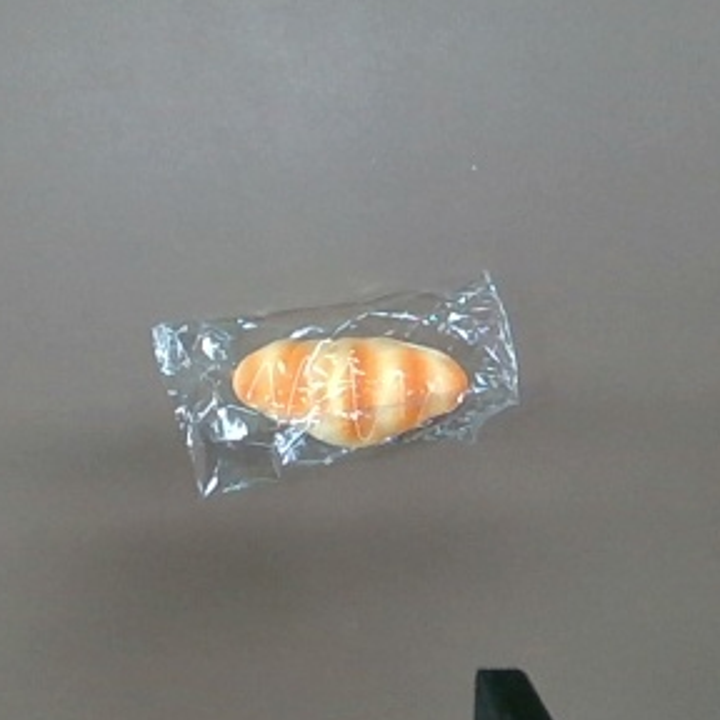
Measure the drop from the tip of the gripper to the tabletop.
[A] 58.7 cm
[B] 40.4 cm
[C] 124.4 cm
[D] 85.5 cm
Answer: B
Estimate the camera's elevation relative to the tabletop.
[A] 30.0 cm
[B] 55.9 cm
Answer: B
